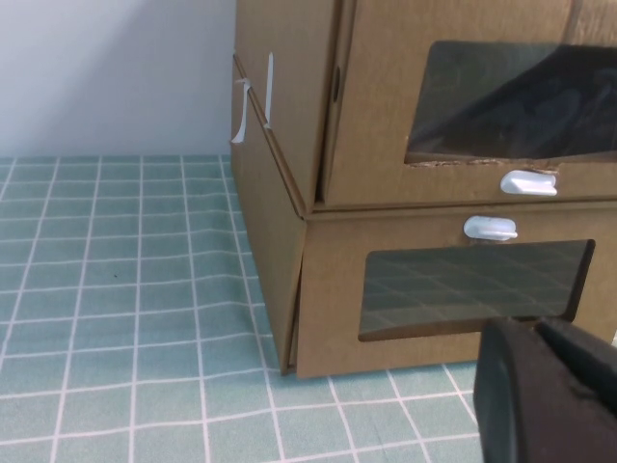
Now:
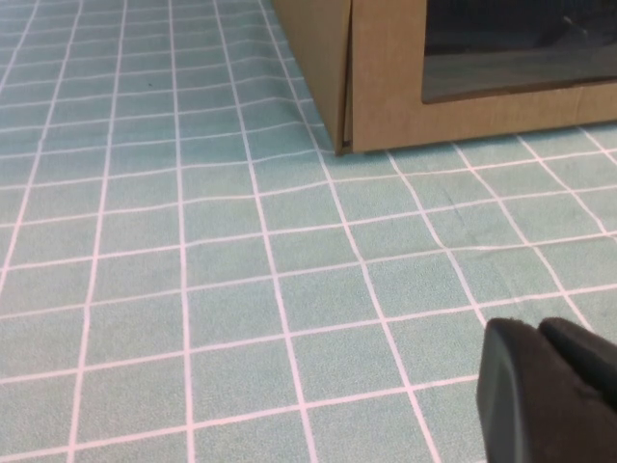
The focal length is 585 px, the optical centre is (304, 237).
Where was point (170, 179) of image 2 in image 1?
[124, 397]
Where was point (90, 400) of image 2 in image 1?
out of view
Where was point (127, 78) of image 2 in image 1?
[94, 267]
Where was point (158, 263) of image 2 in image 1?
out of view
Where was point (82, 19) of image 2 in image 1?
[55, 189]
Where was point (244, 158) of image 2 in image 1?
[196, 373]
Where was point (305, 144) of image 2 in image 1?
[254, 360]
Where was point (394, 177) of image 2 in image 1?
[332, 406]
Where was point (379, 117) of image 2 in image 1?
[321, 351]
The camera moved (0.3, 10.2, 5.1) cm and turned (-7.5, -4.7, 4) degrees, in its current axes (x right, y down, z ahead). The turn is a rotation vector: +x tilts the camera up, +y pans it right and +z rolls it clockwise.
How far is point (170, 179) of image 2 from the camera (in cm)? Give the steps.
Match in image 1: (124, 397)
Lens distortion: small
With the camera's turn undone = (124, 397) rotated by (7.5, 4.7, -4) degrees = (188, 325)
Parallax in y = 325 - 179 = 146 px
Pixels from centre = 325 - 237 = 88 px
Depth = (focal length · move down - pixels from centre · move ahead) / parallax = (585 · 10.2 - 88 · 5.1) / 146 = (5967 - 448.8) / 146 = 5518.2 / 146 = 37.8 cm
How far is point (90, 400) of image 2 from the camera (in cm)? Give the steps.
Match in image 1: out of view, so can't triangulate
Depth ≈ 25.7 cm
